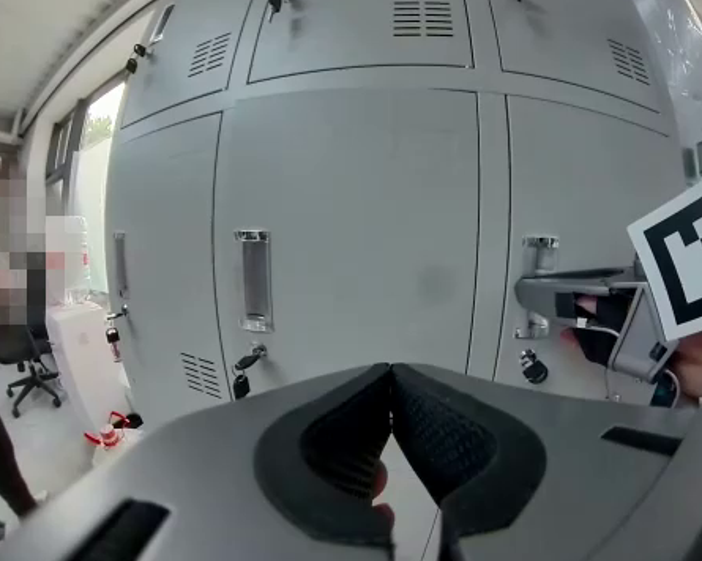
From the viewpoint of this photo, point x=276, y=71 is 20.9 centimeters away.
distance from point x=316, y=150 to point x=305, y=153 is roughly 1.2 centimeters
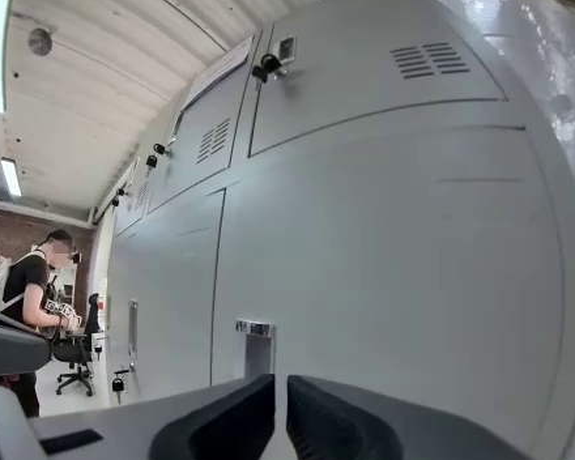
From the viewpoint of this photo, point x=367, y=149 is 14.9 centimeters away.
distance from point x=367, y=149 to point x=339, y=243 is roughly 7.9 centimeters
